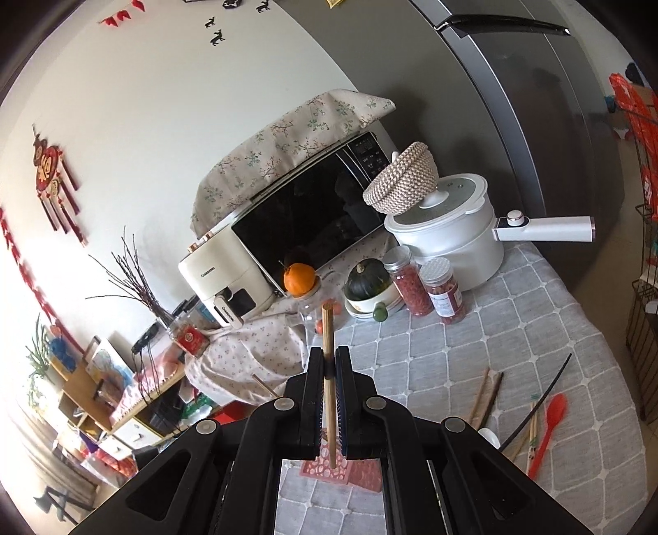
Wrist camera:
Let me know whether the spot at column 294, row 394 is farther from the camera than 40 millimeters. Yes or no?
yes

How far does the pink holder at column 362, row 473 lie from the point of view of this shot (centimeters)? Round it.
26 centimeters

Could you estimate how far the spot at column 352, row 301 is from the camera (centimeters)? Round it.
56 centimeters

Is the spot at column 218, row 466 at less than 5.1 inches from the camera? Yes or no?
yes

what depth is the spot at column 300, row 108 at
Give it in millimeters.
496 millimeters

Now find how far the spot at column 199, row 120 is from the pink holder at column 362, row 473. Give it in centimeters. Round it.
112 centimeters

